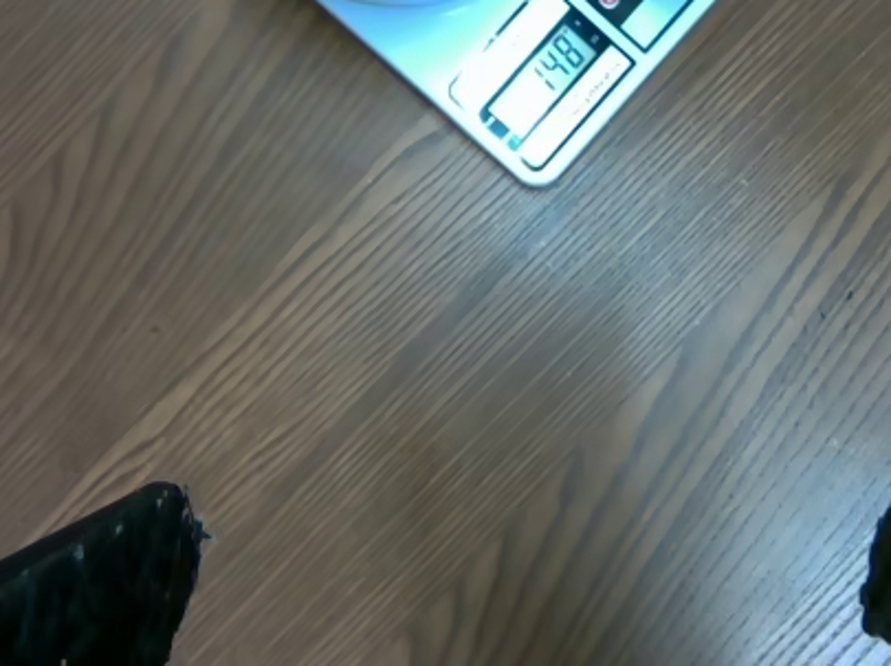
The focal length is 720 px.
Q: Find how much the white scale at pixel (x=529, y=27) is above or below the end effector axis, per the wrist camera. Measure in mm.
A: up: 30
